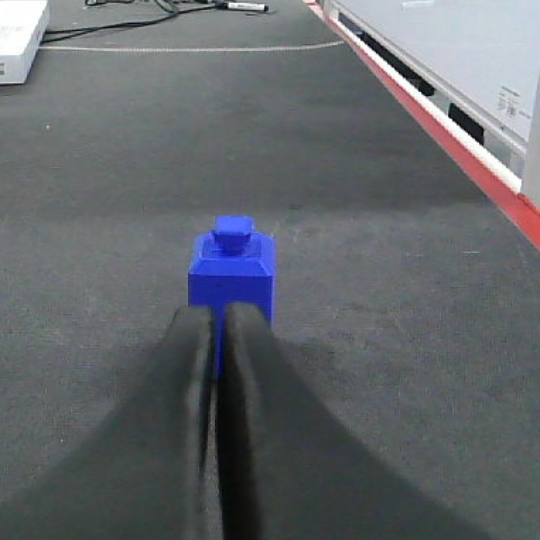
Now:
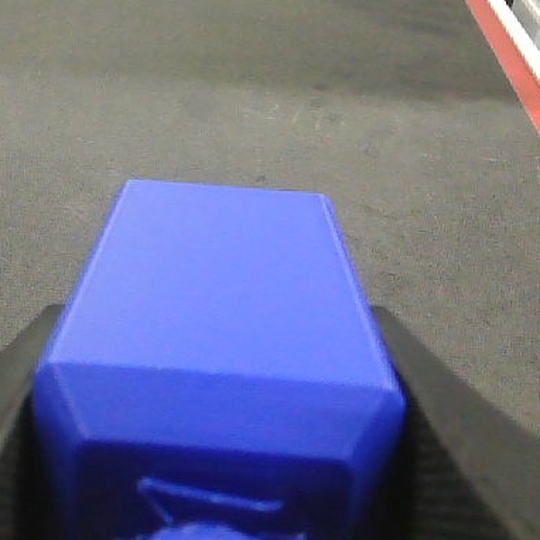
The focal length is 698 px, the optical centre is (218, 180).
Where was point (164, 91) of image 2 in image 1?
[140, 224]
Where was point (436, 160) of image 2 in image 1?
[418, 258]
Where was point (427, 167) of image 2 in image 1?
[411, 264]
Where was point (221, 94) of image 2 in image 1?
[196, 222]
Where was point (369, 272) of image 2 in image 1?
[366, 364]
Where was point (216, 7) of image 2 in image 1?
[187, 154]
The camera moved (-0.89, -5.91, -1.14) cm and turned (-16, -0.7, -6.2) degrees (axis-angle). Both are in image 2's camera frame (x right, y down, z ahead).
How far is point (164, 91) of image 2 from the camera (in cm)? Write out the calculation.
Match in image 1: (140, 224)
Lens distortion: small
Without the rotation = (140, 224) rotated by (16, 0.7, 6.2) degrees = (153, 19)
Shift in y = 19 - 91 = -72 px
Pixels from centre = 19 - 180 = -161 px
Depth = (focal length × move down - pixels from centre × move ahead) / shift = (698 × (-5.91) - (-161) × (-1.14)) / (-72) = (-4125.18 - 183.54) / (-72) = -4308.72 / (-72) = 59.8 cm
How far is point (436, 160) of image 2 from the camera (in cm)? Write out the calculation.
Match in image 1: (418, 258)
Lens distortion: small
Without the rotation = (418, 258) rotated by (16, 0.7, 6.2) degrees = (429, 84)
Shift in y = 84 - 160 = -76 px
Pixels from centre = 84 - 180 = -96 px
Depth = (focal length × move down - pixels from centre × move ahead) / shift = (698 × (-5.91) - (-96) × (-1.14)) / (-76) = (-4125.18 - 109.44) / (-76) = -4234.62 / (-76) = 55.7 cm
